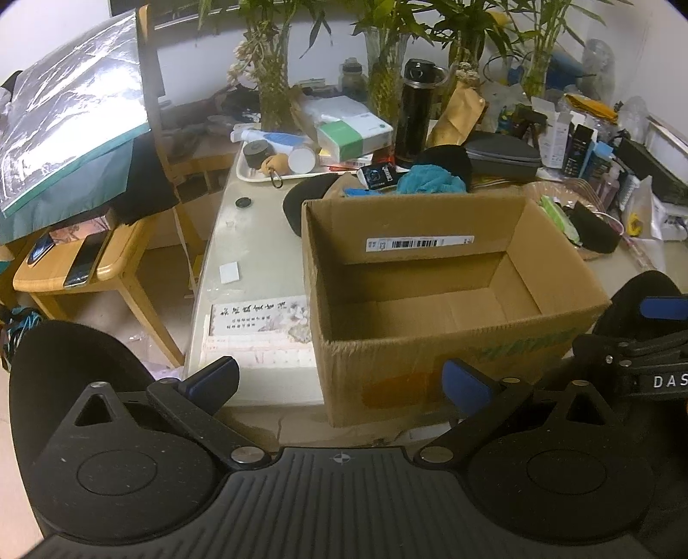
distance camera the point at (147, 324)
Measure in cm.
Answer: 65.2 cm
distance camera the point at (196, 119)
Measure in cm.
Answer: 100.1 cm
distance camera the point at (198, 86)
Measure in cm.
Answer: 100.6 cm
